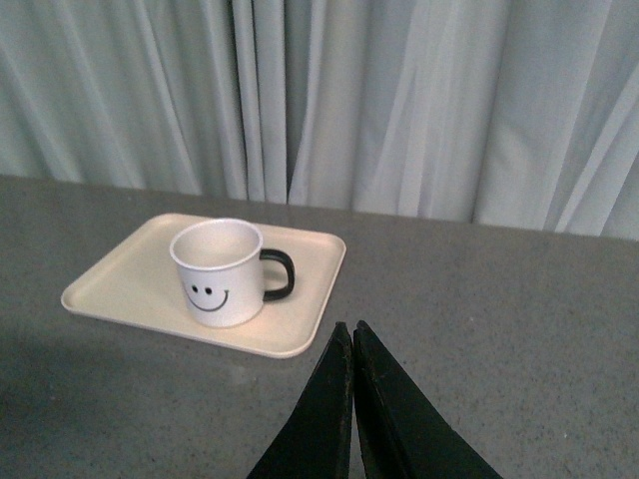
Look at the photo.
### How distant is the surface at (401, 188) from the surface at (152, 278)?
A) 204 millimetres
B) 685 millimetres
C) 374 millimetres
C) 374 millimetres

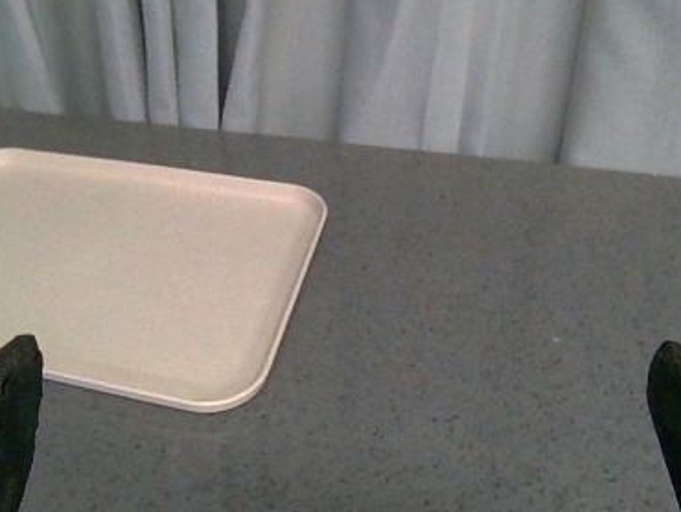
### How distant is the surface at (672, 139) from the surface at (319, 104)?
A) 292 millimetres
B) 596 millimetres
A) 292 millimetres

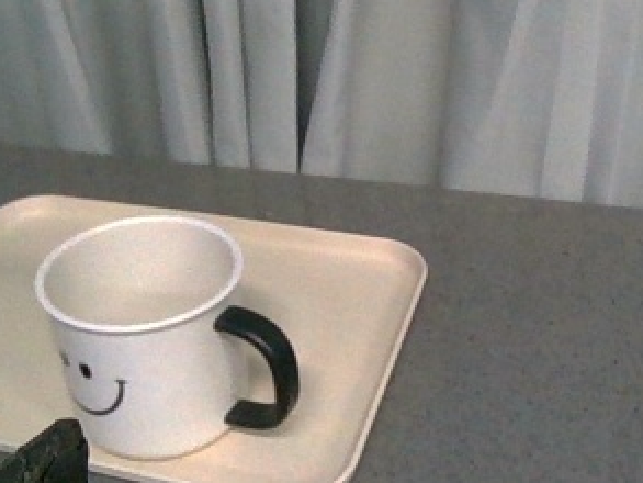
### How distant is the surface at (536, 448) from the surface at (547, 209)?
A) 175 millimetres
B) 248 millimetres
B) 248 millimetres

